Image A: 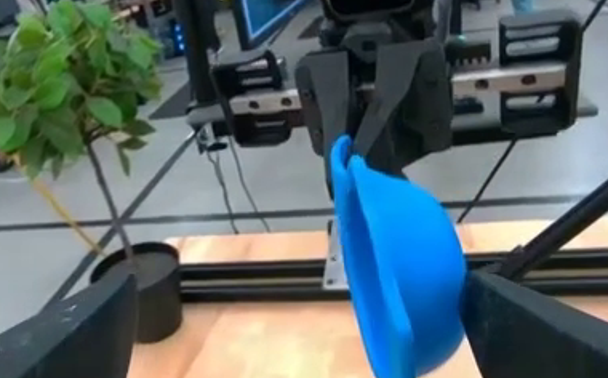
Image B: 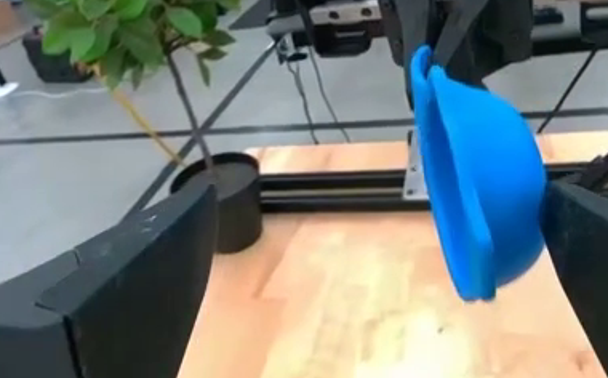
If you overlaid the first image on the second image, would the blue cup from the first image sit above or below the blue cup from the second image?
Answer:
below
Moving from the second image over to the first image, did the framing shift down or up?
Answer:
up
